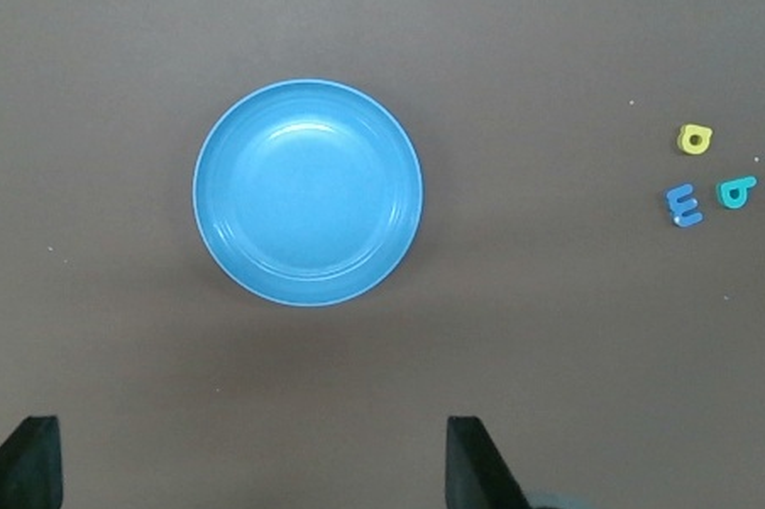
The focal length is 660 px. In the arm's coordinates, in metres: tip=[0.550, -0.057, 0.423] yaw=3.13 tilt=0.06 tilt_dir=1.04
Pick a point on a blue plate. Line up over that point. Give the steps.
Blue plate: pixel (308, 180)
Spot straight below the gripper: (299, 186)
Error right in the image ≈ 0.008 m
Error up in the image ≈ 0.005 m
Image right, in the arm's axes = (cos(yaw), sin(yaw)) = (cos(3.13), sin(3.13)) = (-1.000, 0.012)
Image up, in the arm's axes = (-sin(yaw), cos(yaw)) = (-0.012, -1.000)
Move = error right * image right + error up * image up = 0.008 * (-1.000, 0.012) + 0.005 * (-0.012, -1.000) = (-0.008, -0.005) m
Goal = tip + move = (0.550, -0.057) + (-0.008, -0.005) = (0.542, -0.062) m
Length of the move = sqrt((-0.008)^2 + (-0.005)^2) = 0.009 m
Lined up already (within 0.02 m)? 0.009 < 0.02, so yes
